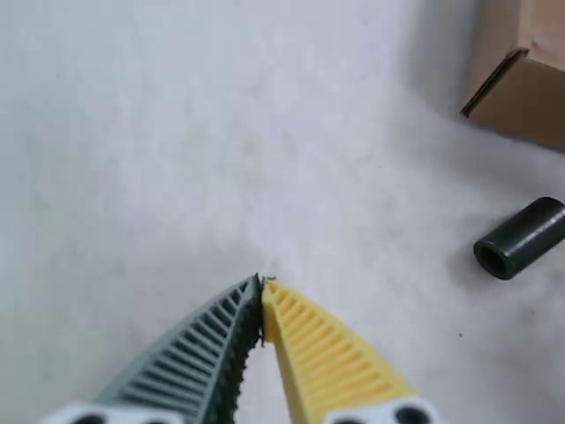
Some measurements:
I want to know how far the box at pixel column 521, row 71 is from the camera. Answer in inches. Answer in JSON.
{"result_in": 5.6}
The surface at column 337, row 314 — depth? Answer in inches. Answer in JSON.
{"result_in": 6.0}
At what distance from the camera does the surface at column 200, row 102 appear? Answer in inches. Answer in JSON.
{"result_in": 7.2}
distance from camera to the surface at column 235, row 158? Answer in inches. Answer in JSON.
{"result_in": 6.8}
